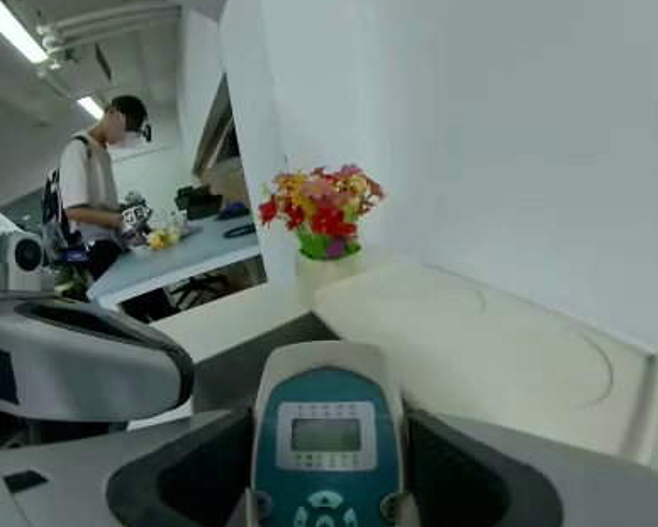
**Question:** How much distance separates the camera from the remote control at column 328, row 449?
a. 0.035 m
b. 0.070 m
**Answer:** b

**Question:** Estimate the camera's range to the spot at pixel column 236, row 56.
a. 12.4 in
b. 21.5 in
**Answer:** b

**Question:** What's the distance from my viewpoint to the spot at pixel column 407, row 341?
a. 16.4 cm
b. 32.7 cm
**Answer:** a

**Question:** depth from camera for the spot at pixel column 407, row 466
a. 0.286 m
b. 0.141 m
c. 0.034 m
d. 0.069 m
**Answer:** d

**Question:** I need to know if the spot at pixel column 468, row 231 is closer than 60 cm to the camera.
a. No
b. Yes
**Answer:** b

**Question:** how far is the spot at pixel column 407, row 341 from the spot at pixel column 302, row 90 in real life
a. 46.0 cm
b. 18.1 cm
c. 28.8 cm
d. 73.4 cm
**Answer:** a

